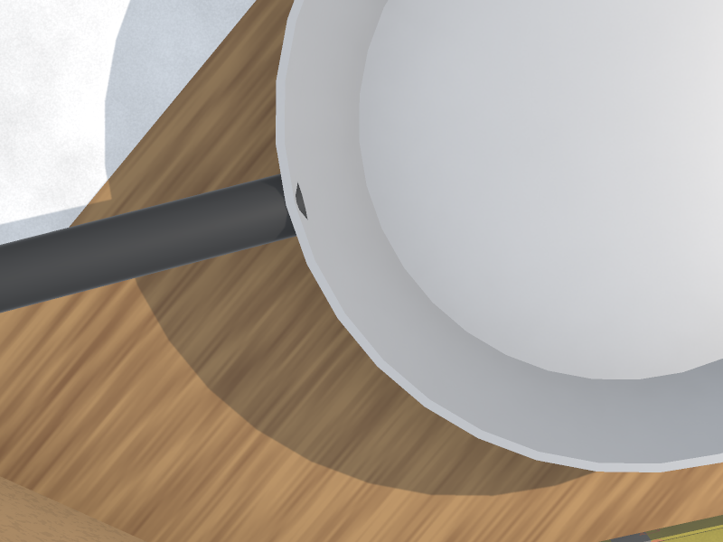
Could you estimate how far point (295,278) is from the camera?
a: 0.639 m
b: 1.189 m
a
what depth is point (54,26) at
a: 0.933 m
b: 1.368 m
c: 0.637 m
c
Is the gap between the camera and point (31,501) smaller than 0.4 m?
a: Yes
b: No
b
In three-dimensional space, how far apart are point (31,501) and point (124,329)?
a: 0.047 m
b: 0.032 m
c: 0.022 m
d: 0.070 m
d
